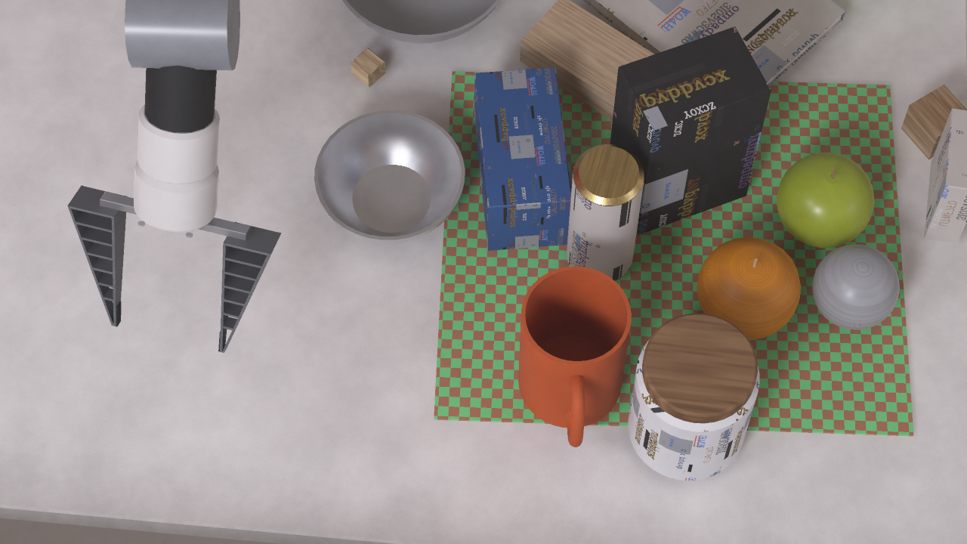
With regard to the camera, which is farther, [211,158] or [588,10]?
[588,10]

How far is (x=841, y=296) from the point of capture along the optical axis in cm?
153.4

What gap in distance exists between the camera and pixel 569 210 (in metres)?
1.57

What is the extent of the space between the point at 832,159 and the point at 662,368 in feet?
0.85

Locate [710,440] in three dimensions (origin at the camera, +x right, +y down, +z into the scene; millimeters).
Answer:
(164, 121, 1450)

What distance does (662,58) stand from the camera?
1510 mm

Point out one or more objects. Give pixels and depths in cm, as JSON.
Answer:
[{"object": "block", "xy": [368, 67], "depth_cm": 167.5}, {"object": "box", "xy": [949, 182], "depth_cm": 155.0}]

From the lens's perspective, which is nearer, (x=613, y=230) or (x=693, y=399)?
(x=693, y=399)

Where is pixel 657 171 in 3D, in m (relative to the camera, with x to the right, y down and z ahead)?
(0.133, -0.077, 1.538)

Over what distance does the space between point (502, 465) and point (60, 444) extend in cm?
33.9

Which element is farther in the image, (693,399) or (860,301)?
(860,301)

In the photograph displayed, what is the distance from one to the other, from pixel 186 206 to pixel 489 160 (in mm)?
304

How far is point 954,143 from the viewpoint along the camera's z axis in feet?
5.14

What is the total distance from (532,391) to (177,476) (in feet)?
0.91

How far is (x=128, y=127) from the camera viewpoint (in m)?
1.67

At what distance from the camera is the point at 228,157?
165.8 cm

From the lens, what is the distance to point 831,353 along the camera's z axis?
61.93 inches

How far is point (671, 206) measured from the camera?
1.60m
